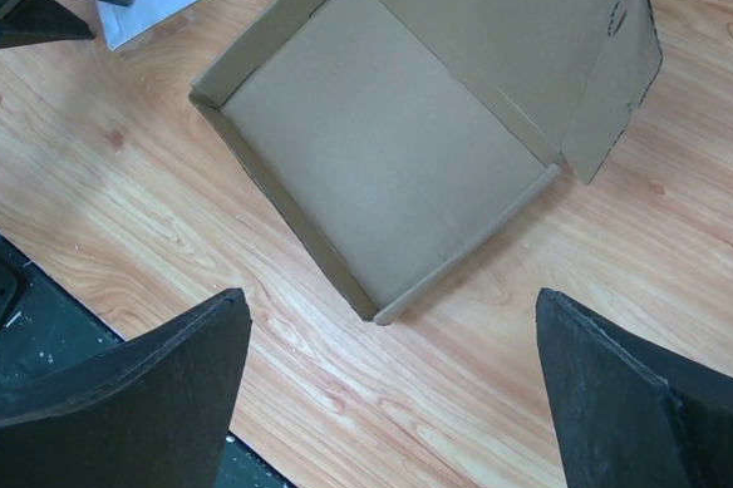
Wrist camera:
**Question:** Sideways direction to move the gripper toward the box at pixel (442, 68)?
**Answer:** Right.

**Question:** Does moving the gripper forward 0.4 meters result in the fingertips passing the box at pixel (442, 68)?
**Answer:** Yes.

